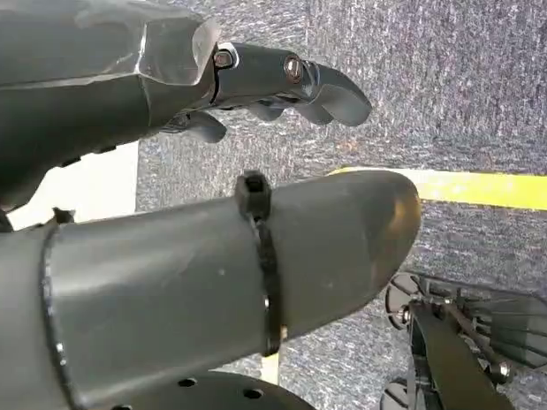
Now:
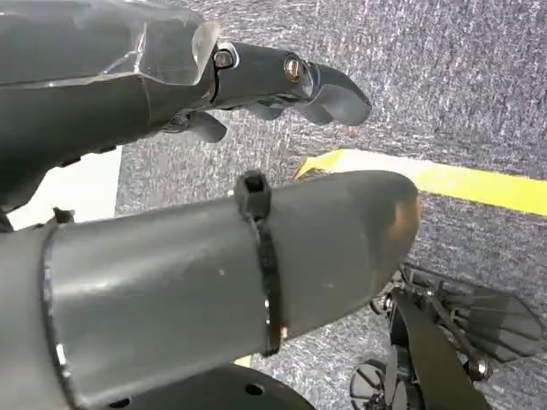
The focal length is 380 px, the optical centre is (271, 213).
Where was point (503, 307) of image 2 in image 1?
[526, 310]
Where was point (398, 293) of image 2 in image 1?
[416, 305]
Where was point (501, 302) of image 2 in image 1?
[523, 305]
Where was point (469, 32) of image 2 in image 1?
[453, 42]
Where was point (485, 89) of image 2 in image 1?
[477, 94]
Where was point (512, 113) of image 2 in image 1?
[506, 114]
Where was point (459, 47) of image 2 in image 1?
[446, 57]
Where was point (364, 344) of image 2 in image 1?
[389, 362]
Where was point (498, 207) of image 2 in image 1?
[506, 207]
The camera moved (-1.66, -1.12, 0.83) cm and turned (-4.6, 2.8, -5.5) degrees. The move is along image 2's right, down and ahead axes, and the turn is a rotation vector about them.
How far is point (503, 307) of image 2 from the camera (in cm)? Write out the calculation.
In image 1: (526, 310)
Lens distortion: small
With the camera's turn undone = (526, 310) rotated by (4.6, -2.8, 5.5) degrees = (487, 298)
Shift in x = 487 - 503 = -16 px
Pixels from centre = 487 - 271 = 216 px
Depth = (focal length * move right - pixels from centre * move ahead) / shift = (380 * (-1.66) - 216 * 0.83) / (-16) = (-630.8 - 179.28) / (-16) = -810.08 / (-16) = 50.6 cm
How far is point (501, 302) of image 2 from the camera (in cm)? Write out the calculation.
In image 1: (523, 305)
Lens distortion: small
With the camera's turn undone = (523, 305) rotated by (4.6, -2.8, 5.5) degrees = (485, 293)
Shift in x = 485 - 501 = -16 px
Pixels from centre = 485 - 271 = 214 px
Depth = (focal length * move right - pixels from centre * move ahead) / shift = (380 * (-1.66) - 214 * 0.83) / (-16) = (-630.8 - 177.62) / (-16) = -808.42 / (-16) = 50.5 cm
